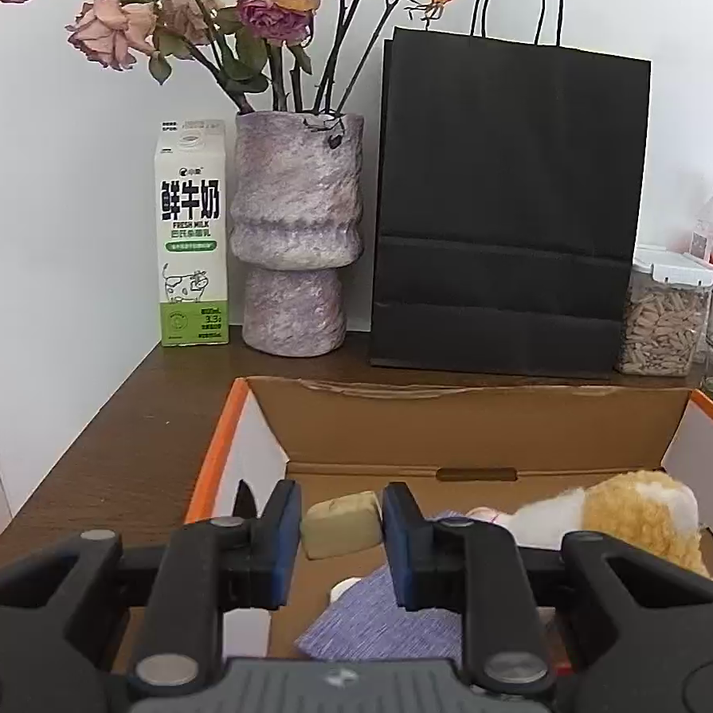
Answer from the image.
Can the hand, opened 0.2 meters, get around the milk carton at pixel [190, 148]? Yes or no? Yes
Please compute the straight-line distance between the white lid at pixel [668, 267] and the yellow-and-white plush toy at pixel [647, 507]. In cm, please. 40.9 centimeters
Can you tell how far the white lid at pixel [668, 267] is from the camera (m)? 0.537 meters
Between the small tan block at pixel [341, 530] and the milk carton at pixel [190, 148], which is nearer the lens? The small tan block
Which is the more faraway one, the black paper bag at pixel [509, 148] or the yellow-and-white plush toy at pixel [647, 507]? The black paper bag
